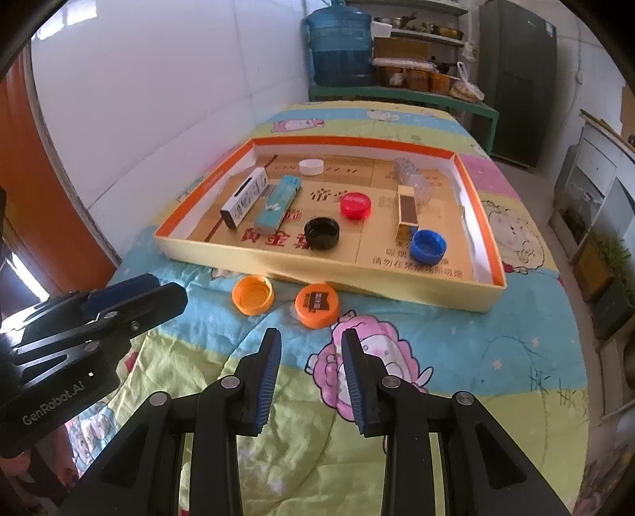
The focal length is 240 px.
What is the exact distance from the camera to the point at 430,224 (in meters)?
0.215

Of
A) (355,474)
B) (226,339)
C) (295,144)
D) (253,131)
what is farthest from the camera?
(253,131)

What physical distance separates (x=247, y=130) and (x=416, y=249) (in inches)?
18.93

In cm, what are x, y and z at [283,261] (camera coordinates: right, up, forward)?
(-2.1, 0.7, 17.0)

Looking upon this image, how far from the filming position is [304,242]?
0.215 meters

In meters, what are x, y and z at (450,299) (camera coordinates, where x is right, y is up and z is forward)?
(0.097, -0.019, 0.152)

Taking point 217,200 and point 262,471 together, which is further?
point 217,200

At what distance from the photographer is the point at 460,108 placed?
0.689 metres

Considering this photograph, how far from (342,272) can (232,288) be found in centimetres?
9.1

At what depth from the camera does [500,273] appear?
5.44 inches

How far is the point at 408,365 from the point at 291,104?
2.726 ft

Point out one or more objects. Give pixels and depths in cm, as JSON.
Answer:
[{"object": "closed-side-up orange cap", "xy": [318, 305], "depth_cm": 16.2}, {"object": "cardboard tray", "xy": [357, 274], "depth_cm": 15.9}]

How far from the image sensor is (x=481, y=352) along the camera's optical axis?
0.448ft

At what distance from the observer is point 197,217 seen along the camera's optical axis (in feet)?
0.833

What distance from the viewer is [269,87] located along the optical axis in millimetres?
519

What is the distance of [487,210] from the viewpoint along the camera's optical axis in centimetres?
23.2

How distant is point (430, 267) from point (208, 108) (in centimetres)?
43.5

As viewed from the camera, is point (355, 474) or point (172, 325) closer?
point (355, 474)
